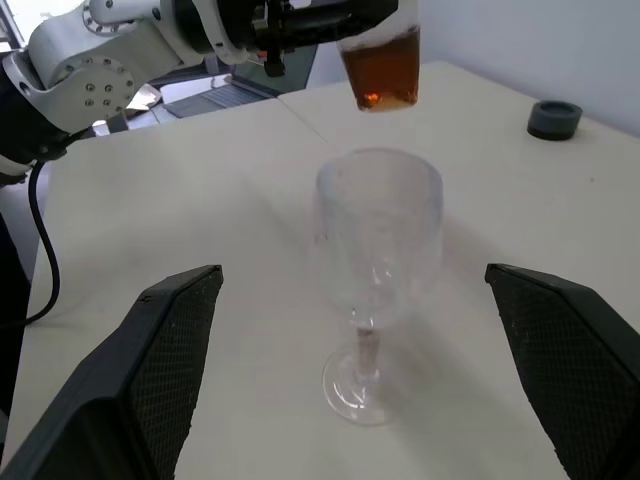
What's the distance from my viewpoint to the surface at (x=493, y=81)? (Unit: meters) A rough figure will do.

0.77 meters, roughly.

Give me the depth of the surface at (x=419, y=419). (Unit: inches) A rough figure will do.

Around 11 inches.

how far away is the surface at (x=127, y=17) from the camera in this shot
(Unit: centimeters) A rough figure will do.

It's about 25 centimeters away.

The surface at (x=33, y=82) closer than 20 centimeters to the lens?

nope

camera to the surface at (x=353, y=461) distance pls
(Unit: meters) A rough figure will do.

I'd say 0.26 meters.

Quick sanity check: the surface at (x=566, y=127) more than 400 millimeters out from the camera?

yep

